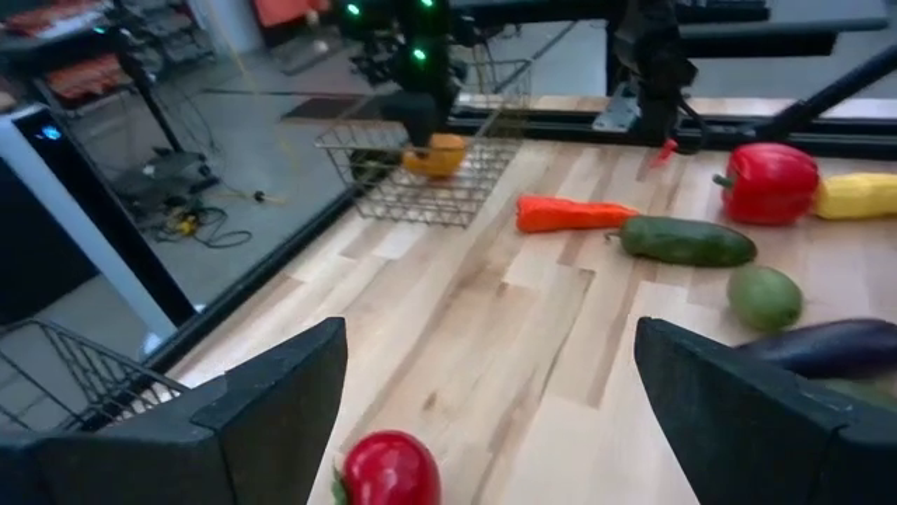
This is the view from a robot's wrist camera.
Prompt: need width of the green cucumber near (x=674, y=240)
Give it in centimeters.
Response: 4.4 cm.

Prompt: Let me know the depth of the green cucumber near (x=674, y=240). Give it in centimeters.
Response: 44.4 cm.

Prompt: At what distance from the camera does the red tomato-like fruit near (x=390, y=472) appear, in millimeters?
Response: 271 mm.

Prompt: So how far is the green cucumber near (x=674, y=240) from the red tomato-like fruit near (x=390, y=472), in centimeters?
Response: 34.1 cm.

